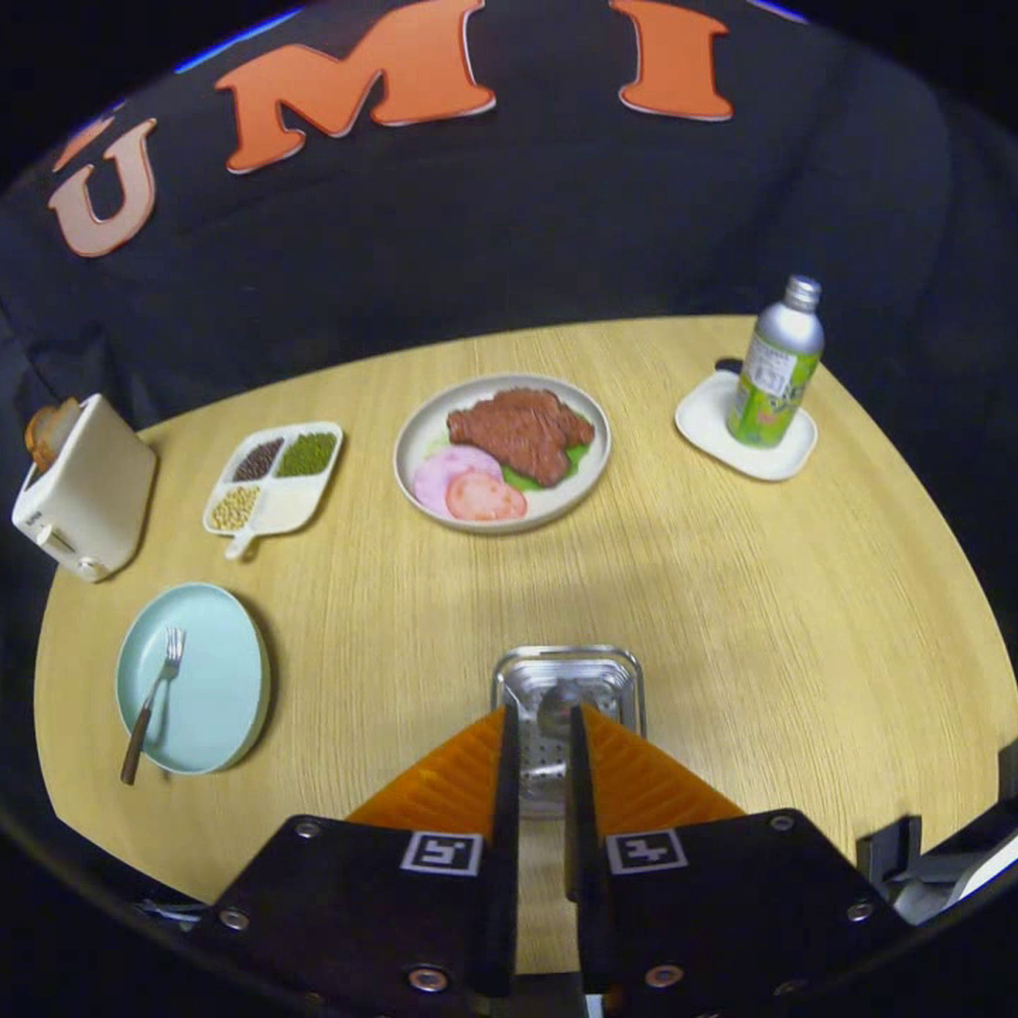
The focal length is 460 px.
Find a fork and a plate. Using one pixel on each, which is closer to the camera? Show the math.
Fork: pixel (176, 634), depth ≈ 33.8 cm
Plate: pixel (422, 440), depth ≈ 45.2 cm
Depths: 33.8 < 45.2
Answer: fork
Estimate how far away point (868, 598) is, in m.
0.309
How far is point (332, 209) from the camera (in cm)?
41.8
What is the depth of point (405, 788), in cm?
8.9
